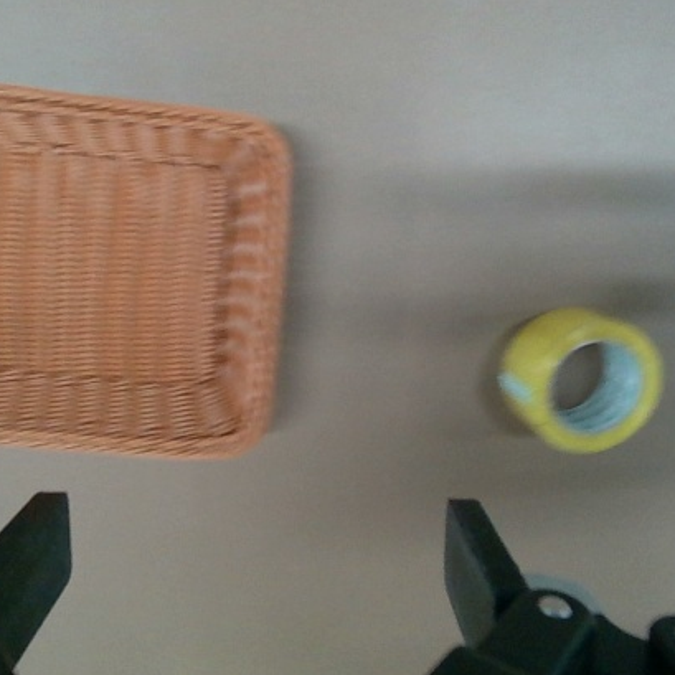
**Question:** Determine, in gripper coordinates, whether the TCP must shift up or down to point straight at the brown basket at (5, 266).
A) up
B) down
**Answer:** A

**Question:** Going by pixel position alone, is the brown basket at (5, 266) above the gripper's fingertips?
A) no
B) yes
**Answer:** B

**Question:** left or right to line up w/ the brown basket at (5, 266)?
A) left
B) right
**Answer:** A

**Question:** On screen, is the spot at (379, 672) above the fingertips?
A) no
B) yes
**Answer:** A

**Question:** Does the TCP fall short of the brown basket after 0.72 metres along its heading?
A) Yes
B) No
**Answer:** B

